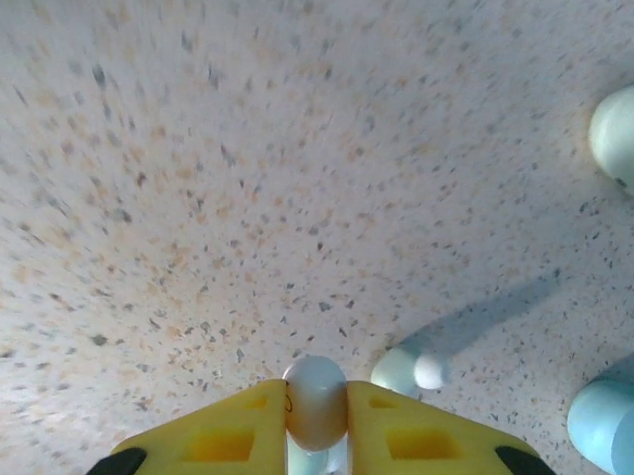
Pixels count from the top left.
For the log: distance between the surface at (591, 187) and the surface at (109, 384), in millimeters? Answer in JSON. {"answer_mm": 206}
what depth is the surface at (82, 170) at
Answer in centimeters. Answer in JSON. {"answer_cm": 11.7}
